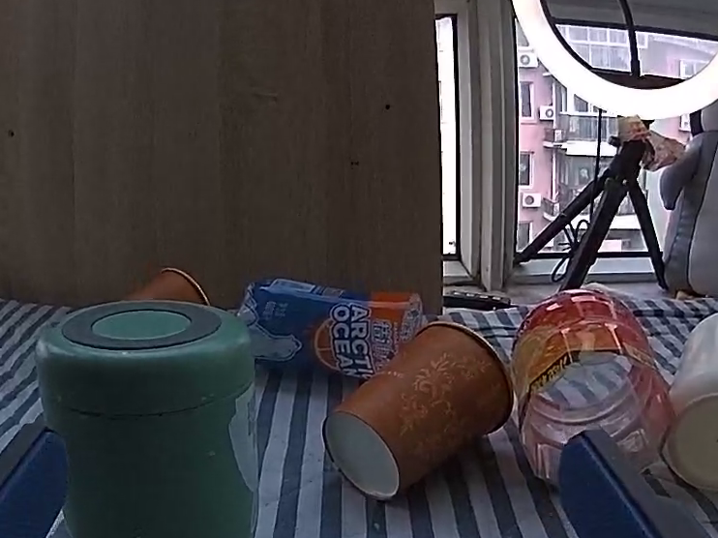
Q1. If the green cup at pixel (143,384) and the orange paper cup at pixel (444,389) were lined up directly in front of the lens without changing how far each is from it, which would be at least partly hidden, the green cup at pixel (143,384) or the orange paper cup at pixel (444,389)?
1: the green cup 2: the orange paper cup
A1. 2

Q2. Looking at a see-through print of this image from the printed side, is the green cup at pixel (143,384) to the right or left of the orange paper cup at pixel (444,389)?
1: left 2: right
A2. 1

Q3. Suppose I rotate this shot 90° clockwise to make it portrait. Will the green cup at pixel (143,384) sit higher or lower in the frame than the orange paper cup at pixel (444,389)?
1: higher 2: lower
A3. 1

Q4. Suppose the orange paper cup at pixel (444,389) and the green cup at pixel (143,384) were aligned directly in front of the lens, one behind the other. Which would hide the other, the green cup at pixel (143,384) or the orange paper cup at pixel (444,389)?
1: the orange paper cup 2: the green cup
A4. 2

